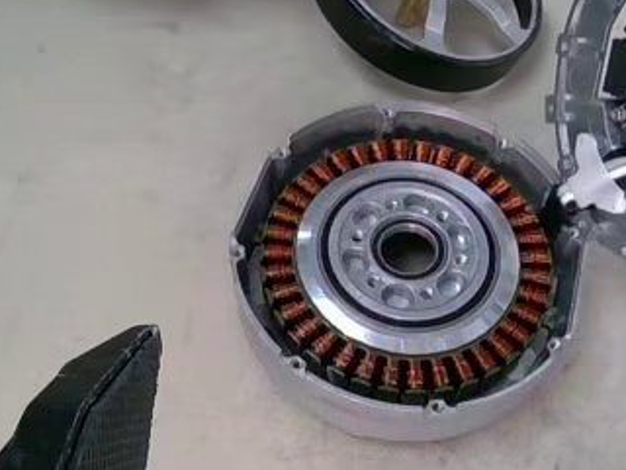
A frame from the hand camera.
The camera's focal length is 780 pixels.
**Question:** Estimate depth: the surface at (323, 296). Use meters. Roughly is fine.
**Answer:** Estimated at 0.19 m.

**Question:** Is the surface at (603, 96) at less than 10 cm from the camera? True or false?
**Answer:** false

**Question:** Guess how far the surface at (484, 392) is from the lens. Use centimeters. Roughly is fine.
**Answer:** Somewhere near 19 cm.

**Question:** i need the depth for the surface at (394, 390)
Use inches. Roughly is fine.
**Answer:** Estimated at 7 in.

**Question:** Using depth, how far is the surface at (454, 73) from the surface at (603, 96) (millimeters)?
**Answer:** Estimated: 58 mm.

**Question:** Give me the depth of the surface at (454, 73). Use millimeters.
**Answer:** It's roughly 244 mm from the lens.

